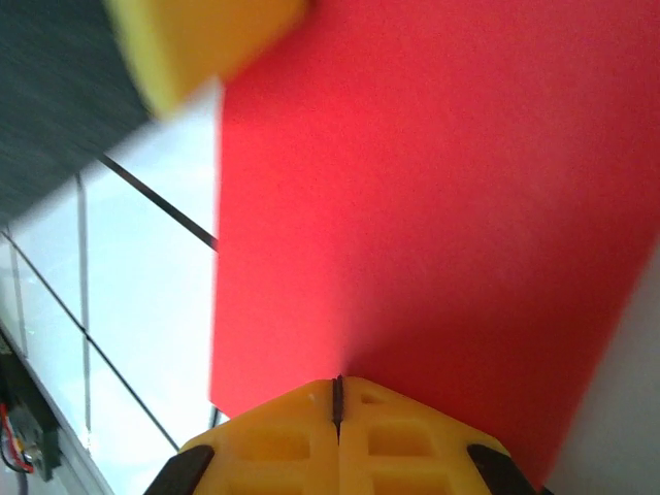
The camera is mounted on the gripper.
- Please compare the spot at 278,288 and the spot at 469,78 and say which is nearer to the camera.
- the spot at 469,78
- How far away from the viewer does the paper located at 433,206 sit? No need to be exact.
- ~0.07 m
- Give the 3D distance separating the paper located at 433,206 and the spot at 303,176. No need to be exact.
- ~0.03 m
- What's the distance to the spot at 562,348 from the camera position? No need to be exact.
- ~0.07 m
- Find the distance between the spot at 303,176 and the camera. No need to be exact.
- ~0.09 m
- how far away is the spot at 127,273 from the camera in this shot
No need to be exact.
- ~0.16 m
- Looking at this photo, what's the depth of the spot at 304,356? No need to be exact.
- ~0.10 m
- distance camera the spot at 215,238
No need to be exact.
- ~0.12 m
